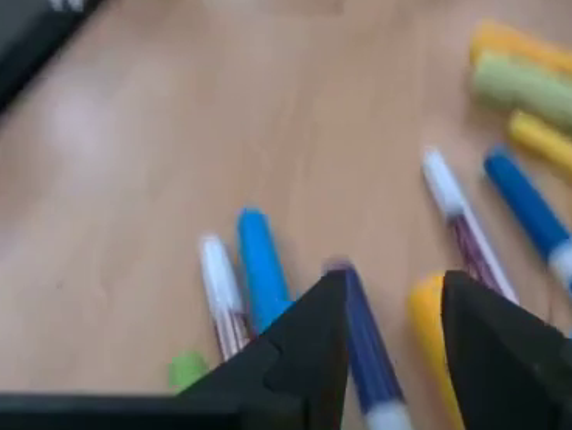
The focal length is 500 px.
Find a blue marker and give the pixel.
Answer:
(377,384)

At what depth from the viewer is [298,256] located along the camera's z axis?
178 millimetres

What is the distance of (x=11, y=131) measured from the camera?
24.5 cm

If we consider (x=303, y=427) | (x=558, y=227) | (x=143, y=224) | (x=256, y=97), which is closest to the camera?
(x=303, y=427)

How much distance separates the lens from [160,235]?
0.193 m

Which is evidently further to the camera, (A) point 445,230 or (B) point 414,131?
(B) point 414,131

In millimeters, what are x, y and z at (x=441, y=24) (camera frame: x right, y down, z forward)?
(88, -108, 277)

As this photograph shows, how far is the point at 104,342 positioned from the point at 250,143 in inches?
3.98

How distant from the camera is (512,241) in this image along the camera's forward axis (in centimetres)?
16.9

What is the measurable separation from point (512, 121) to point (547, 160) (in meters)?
0.025

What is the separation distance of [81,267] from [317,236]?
84 millimetres

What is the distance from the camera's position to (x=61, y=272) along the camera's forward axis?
0.186m

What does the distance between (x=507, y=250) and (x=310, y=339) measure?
11.9 centimetres

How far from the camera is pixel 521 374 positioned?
0.064 metres

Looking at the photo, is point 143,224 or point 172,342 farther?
point 143,224

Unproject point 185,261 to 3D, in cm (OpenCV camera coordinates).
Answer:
(-3.5, 1.6, 18.2)

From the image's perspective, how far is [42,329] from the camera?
17.0cm

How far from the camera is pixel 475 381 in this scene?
0.082m
